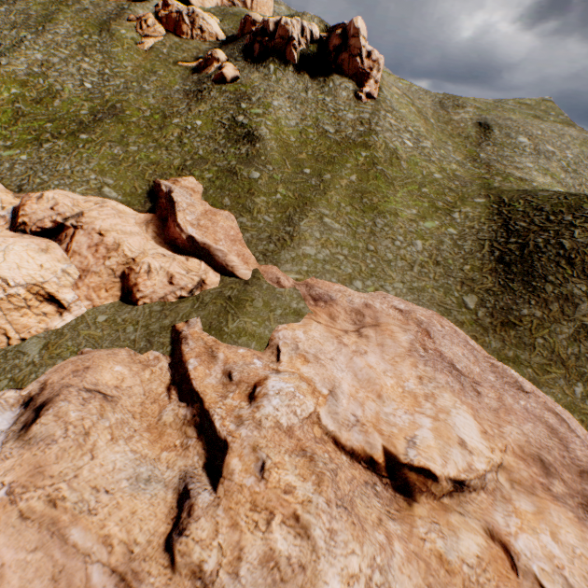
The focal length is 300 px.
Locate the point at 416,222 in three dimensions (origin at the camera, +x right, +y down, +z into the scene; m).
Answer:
(13.50, -7.85, 32.87)

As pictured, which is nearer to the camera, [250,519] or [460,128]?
[250,519]

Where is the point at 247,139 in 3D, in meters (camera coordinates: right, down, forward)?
(-6.13, -20.45, 39.42)

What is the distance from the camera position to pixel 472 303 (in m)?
27.0

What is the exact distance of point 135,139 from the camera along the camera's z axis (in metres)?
39.2

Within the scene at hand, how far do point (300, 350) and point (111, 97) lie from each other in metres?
49.7

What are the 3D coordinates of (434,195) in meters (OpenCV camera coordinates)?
(17.18, -12.04, 36.52)

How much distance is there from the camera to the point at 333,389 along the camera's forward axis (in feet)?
62.3

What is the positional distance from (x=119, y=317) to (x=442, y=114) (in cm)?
6623

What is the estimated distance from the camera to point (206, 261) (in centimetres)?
2736

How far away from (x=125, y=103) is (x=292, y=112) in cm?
2485

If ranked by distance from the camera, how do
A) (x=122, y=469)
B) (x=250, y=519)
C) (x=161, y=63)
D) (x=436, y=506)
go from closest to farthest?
(x=250, y=519) → (x=122, y=469) → (x=436, y=506) → (x=161, y=63)

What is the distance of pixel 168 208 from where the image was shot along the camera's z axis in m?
30.6

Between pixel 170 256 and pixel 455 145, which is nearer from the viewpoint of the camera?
pixel 170 256

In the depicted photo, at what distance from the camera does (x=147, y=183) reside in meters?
35.2

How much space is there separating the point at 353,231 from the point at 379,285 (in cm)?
712

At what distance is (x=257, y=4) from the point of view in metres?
79.3

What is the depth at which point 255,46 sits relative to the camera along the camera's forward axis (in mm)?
49419

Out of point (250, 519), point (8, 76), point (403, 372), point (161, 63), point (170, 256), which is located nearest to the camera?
point (250, 519)

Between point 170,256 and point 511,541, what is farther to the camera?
point 170,256

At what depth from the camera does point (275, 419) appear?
634 inches

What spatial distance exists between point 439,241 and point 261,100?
3346 cm

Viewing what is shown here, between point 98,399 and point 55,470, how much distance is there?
4073 millimetres
